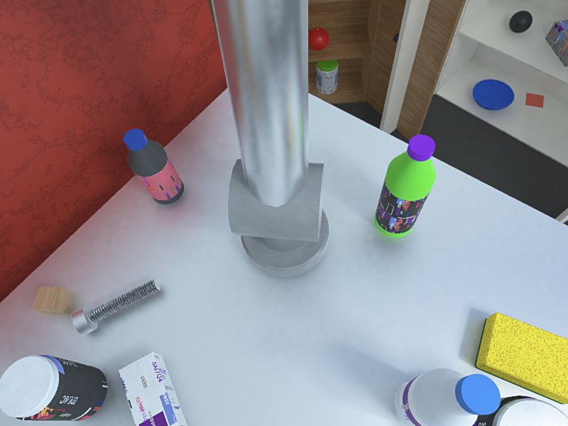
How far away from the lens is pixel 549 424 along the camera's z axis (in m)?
0.395

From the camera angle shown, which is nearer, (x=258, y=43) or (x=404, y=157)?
(x=258, y=43)

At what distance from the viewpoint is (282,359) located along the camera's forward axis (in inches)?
22.25

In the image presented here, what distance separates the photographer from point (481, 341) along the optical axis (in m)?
0.552

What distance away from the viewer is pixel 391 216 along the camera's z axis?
585mm

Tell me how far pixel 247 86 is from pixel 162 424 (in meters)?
0.421

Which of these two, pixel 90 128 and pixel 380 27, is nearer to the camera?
pixel 90 128

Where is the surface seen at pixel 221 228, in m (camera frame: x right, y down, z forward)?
(-0.104, 0.025, 0.668)

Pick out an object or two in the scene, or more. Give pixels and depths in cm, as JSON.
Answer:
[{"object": "cube", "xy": [52, 300], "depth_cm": 59.5}, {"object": "bolt", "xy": [91, 317], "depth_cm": 58.8}, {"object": "bottle", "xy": [446, 398], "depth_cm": 36.1}]

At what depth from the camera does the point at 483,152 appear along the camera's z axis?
4.977 feet

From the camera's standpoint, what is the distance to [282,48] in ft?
1.089

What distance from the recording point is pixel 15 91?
1.945 feet

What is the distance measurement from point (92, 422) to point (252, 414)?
0.717 ft

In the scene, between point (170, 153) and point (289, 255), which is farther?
point (170, 153)

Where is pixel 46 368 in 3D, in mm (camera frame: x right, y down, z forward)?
(-268, 175, 453)

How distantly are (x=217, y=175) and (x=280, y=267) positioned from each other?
22.4 cm

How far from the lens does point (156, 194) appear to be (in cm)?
66.9

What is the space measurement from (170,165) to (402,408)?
0.477 meters
